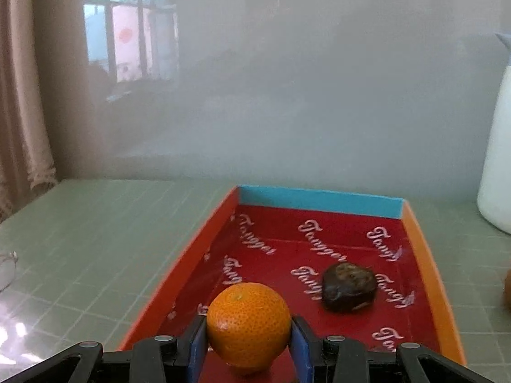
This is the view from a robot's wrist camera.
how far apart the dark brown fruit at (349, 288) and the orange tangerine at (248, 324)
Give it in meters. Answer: 0.142 meters.
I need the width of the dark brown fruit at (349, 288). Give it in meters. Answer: 0.044 meters.
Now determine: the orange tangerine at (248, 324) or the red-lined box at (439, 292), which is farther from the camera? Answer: The red-lined box.
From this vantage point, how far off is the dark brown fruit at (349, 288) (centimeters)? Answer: 24.5 centimeters.
